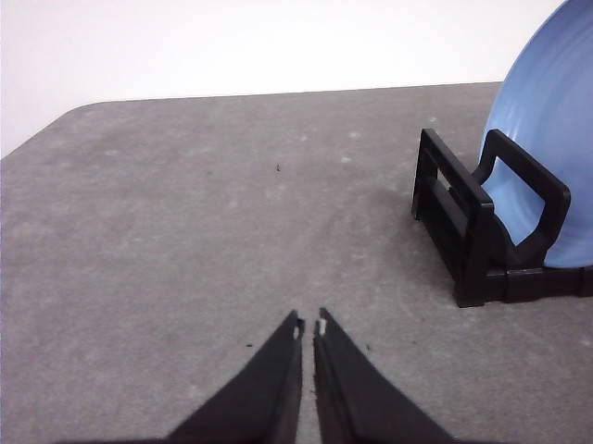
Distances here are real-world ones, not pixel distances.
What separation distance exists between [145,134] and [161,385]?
417 mm

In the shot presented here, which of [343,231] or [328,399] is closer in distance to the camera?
[328,399]

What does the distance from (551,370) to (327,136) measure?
0.375m

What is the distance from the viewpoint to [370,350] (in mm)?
255

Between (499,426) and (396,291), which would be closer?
(499,426)

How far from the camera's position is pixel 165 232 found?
1.220ft

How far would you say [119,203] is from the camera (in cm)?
42.0

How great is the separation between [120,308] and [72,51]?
0.550 m

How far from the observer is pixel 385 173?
44.5 centimetres

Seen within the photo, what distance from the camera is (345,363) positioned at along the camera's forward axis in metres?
0.091

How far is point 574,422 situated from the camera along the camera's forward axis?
0.211 m

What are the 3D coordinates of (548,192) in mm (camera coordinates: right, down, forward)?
(149, -18, 263)

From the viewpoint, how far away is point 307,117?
599mm

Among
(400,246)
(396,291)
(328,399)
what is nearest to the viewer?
(328,399)

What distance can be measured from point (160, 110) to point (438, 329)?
554 millimetres

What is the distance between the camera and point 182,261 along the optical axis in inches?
13.26

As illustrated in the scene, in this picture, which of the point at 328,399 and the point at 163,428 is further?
the point at 163,428

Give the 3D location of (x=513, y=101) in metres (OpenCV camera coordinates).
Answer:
(0.174, -0.102, 0.358)

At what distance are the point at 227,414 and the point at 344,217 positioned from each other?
311 millimetres

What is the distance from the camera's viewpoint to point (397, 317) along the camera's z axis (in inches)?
10.85

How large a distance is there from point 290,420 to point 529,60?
0.359m

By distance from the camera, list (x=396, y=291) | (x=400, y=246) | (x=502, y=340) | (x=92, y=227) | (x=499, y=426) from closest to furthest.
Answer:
(x=499, y=426) < (x=502, y=340) < (x=396, y=291) < (x=400, y=246) < (x=92, y=227)

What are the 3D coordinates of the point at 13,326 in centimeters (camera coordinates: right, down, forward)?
(-20.1, 7.2, 28.7)
